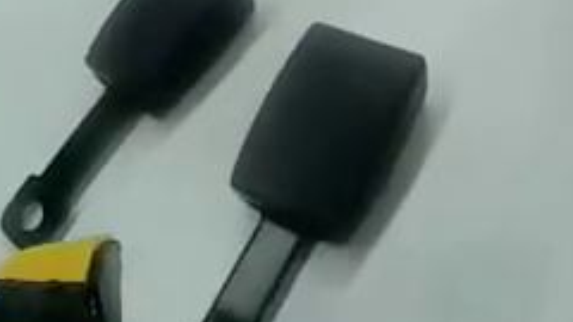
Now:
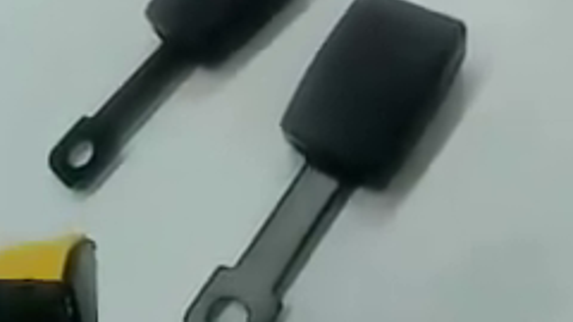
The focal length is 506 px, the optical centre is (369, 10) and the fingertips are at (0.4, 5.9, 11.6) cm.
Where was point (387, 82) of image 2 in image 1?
[342, 129]
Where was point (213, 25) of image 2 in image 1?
[158, 69]
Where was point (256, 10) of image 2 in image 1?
[202, 50]
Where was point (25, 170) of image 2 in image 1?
out of view
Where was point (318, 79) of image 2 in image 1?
[267, 131]
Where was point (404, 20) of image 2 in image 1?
[357, 58]
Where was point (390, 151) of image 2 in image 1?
[350, 204]
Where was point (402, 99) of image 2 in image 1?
[359, 147]
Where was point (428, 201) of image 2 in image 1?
[394, 250]
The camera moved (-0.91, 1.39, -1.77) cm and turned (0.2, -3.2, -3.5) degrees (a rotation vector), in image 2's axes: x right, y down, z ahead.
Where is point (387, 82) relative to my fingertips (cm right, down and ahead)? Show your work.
Match in image 1: (342, 129)
Lens distortion: small
Corrected for the turn = (342, 129) rotated by (-0.2, 3.2, 3.5) degrees = (363, 130)
Shift in y = 130 − 82 = 48 px
Pixels from centre = 130 − 10 = 120 px
Depth = (focal length × move down − pixels from centre × move ahead) / shift = (506 × 1.39 − 120 × (-1.77)) / 48 = (703.34 − (-212.4)) / 48 = 915.74 / 48 = 19.1 cm
Right of the camera = (x − centre x) × depth / focal length = (387 − 369) × 19.1 / 506 = 0.7 cm
Down from the camera = (y − centre y) × depth / focal length = (82 − 10) × 19.1 / 506 = 2.7 cm
From the fingertips = (right, down, depth) − fingertips = (0.7, 2.7, 19.1) − (0.4, 5.9, 11.6) = (0.3, -3.2, 7.5) cm
Between the fingers? no
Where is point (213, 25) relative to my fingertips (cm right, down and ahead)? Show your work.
Match in image 1: (158, 69)
Lens distortion: too large to triangulate
Estimated depth ≈ 21.6 cm
Right of the camera ≈ -6.9 cm
Down from the camera ≈ 0.6 cm
From the fingertips = (right, down, depth) − fingertips = (-6.9, 0.6, 21.6) − (0.4, 5.9, 11.6) = (-7.3, -5.3, 10.0) cm
Between the fingers? no
